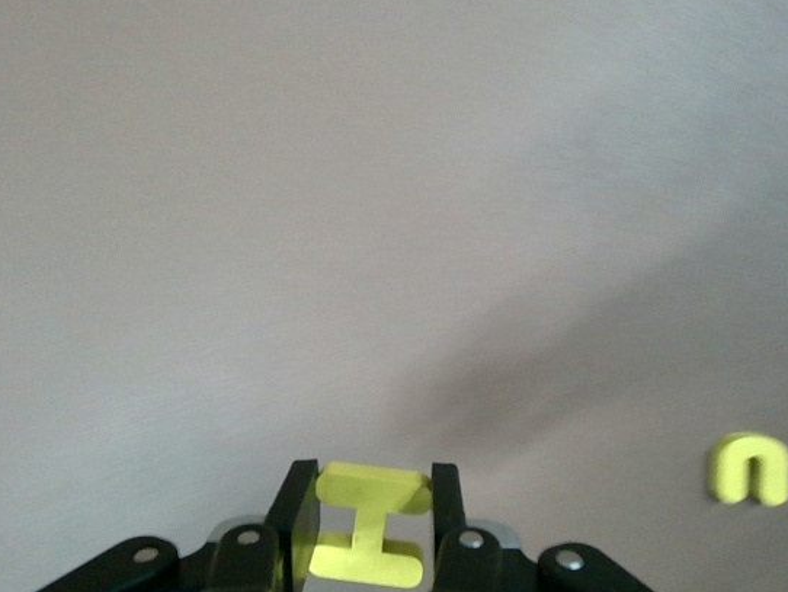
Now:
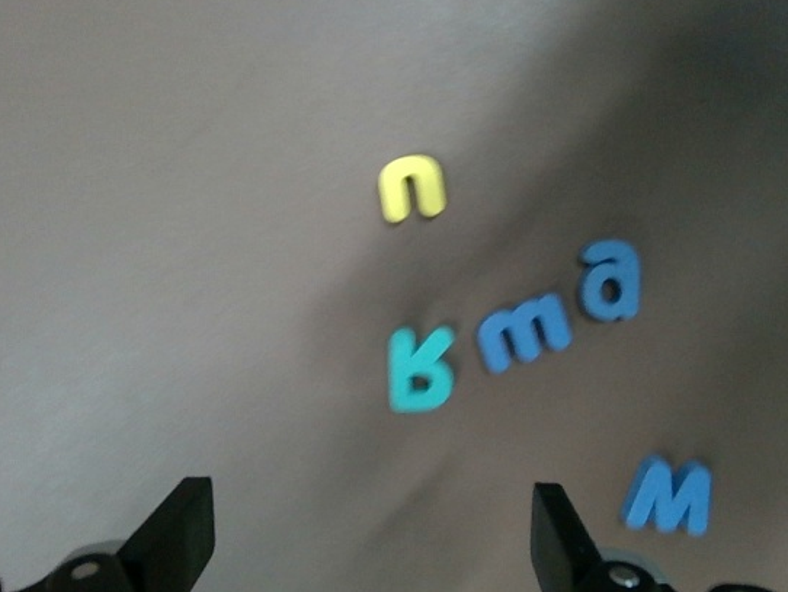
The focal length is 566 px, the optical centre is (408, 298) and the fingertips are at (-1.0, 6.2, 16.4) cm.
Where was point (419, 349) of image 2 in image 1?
out of view
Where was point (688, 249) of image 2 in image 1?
out of view
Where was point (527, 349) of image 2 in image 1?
out of view
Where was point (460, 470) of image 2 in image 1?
out of view
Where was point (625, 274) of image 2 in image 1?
out of view
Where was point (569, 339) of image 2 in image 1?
out of view
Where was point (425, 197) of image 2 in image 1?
[767, 485]
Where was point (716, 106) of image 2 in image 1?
out of view
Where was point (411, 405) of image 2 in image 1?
out of view
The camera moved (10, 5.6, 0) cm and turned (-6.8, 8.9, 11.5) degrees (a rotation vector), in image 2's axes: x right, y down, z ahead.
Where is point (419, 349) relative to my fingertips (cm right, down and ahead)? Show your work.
In image 1: out of view, so can't triangulate
Depth ≈ 23.3 cm
Right of the camera = (x − centre x) × depth ÷ focal length = (419 − 408) × 23.3 ÷ 566 = 0.5 cm
Down from the camera = (y − centre y) × depth ÷ focal length = (349 − 298) × 23.3 ÷ 566 = 2.1 cm
From the fingertips = (right, down, depth) − fingertips = (0.5, 2.1, 23.3) − (-1.0, 6.2, 16.4) = (1.5, -4.1, 6.9) cm
Between the fingers? no
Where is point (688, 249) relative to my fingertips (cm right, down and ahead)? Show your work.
In image 1: out of view, so can't triangulate
Depth ≈ 24.3 cm
Right of the camera = (x − centre x) × depth ÷ focal length = (688 − 408) × 24.3 ÷ 566 = 12.0 cm
Down from the camera = (y − centre y) × depth ÷ focal length = (249 − 298) × 24.3 ÷ 566 = -2.1 cm
From the fingertips = (right, down, depth) − fingertips = (12.0, -2.1, 24.3) − (-1.0, 6.2, 16.4) = (13.0, -8.3, 7.9) cm
Between the fingers? no
